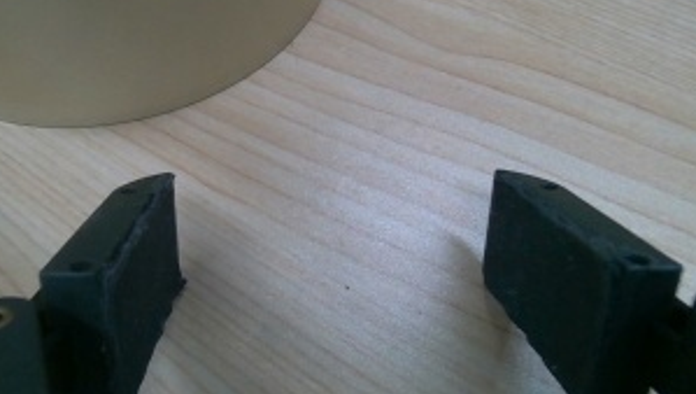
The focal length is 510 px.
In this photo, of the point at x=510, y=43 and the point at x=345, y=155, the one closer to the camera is the point at x=345, y=155.
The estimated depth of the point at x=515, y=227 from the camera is 8.7 cm.
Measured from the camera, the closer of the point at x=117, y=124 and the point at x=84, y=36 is the point at x=84, y=36.
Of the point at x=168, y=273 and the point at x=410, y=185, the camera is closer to the point at x=168, y=273.
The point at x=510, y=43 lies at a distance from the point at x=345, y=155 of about 6.0 cm.
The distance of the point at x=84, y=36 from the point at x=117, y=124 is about 3.0 cm.
